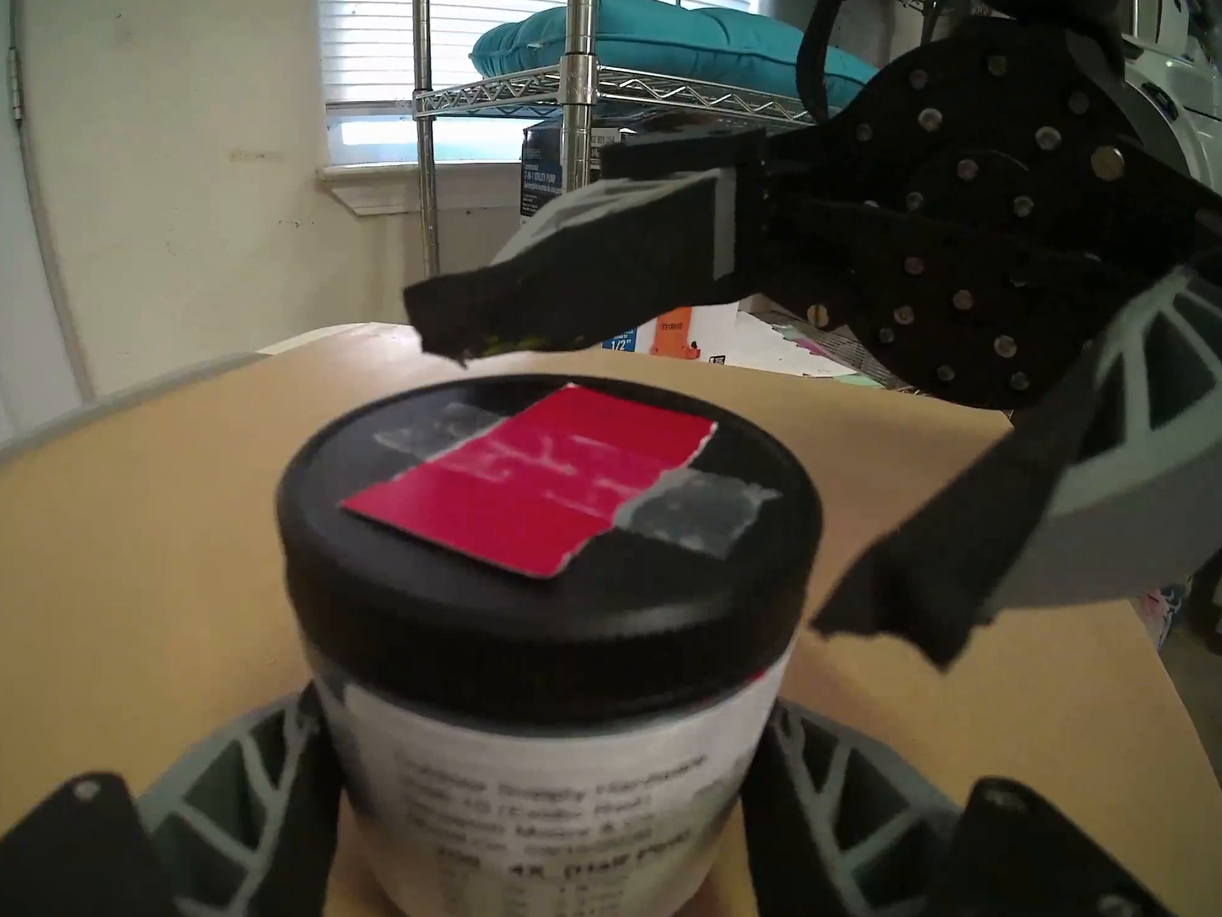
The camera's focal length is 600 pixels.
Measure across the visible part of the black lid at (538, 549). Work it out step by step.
Physical size: about 6.2 cm
Edges: (286, 559), (817, 539)
Apparent size = sqrt((817 - 286)^2 + (559 - 539)^2) = 531 px
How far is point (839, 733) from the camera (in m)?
0.09
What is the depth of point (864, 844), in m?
0.07
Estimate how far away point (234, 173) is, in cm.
76.6
